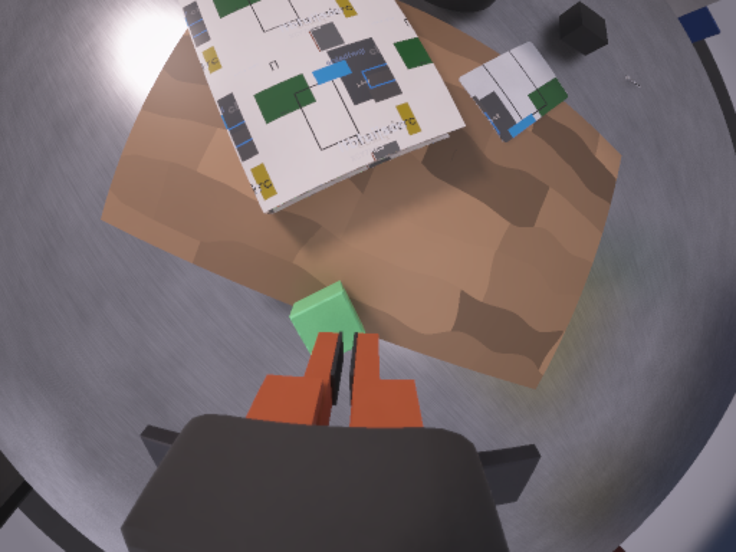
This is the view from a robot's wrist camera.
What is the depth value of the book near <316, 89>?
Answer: The book near <316, 89> is at a depth of 14.0 centimetres.
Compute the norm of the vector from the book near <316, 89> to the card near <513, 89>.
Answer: The estimated distance from the card near <513, 89> to the book near <316, 89> is 13.9 centimetres.
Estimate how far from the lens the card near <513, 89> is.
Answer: As far as I can tell, the card near <513, 89> is 17.7 centimetres from the camera.
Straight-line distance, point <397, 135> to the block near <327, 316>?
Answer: As the crow flies, point <397, 135> to the block near <327, 316> is 10.0 centimetres.
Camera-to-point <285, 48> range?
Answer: The distance from the camera to point <285, 48> is 13.3 centimetres.
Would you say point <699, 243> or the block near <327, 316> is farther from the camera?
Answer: As for point <699, 243> and the block near <327, 316>, the farther away is point <699, 243>.
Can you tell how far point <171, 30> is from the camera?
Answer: Point <171, 30> is at a depth of 13.9 centimetres.
